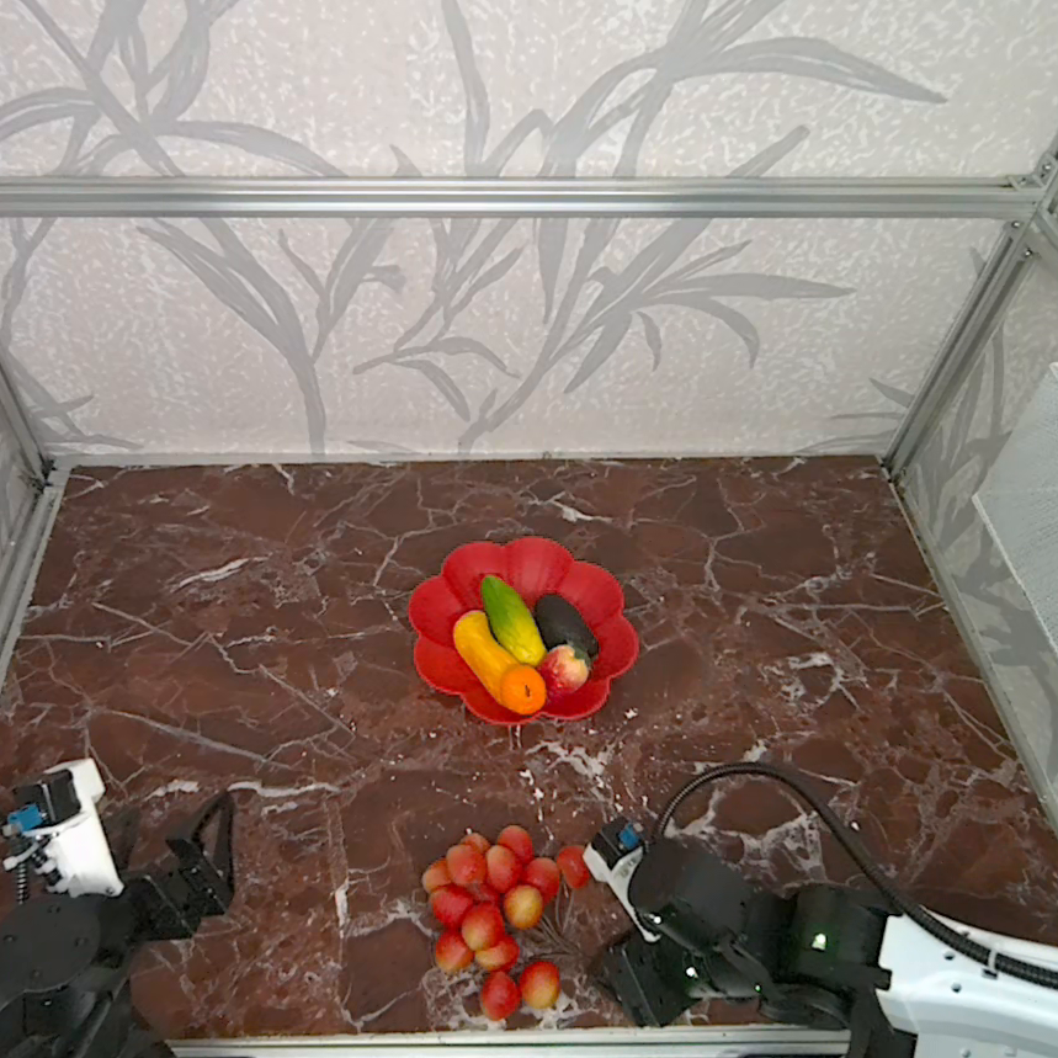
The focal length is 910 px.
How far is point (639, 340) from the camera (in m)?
1.143
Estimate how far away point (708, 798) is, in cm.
93.8
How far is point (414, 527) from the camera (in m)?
1.169
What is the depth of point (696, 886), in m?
0.617
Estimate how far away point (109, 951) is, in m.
0.584
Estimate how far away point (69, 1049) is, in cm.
54.0
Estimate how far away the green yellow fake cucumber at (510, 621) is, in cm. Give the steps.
Edges: (483, 578), (536, 664)
Actual size ≈ 11.7 cm
Size in pixels = √((536 - 483)² + (664 - 578)²) = 101 px
Distance from the camera = focal length × actual size / size in pixels = 910 × 11.7 / 101 = 105.4 cm
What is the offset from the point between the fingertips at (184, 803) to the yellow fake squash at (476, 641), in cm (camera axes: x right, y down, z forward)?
24.5, -9.5, 29.7
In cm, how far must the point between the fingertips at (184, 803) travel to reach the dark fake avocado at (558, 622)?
47.2
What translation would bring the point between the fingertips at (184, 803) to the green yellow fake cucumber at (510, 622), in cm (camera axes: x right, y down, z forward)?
28.4, -11.4, 31.0
